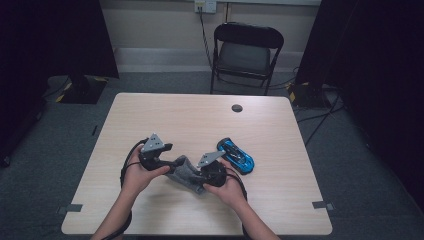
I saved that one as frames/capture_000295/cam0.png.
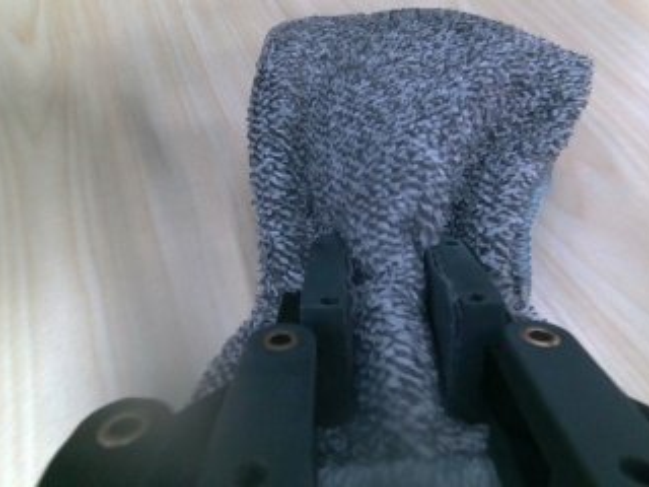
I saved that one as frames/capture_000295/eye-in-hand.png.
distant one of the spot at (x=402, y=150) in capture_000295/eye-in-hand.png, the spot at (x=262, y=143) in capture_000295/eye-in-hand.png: the spot at (x=262, y=143) in capture_000295/eye-in-hand.png
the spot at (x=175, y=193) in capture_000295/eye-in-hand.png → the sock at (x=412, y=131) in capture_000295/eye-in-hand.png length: 103 millimeters
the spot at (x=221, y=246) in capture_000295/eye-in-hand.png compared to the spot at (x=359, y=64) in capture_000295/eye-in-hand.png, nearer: the spot at (x=359, y=64) in capture_000295/eye-in-hand.png
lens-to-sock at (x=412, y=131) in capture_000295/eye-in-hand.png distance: 93 millimeters
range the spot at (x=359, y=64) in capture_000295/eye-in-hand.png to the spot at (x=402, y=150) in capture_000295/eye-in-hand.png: 28 millimeters
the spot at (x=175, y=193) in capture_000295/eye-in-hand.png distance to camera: 165 millimeters
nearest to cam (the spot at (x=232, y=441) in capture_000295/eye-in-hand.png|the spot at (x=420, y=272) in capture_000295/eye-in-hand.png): the spot at (x=232, y=441) in capture_000295/eye-in-hand.png
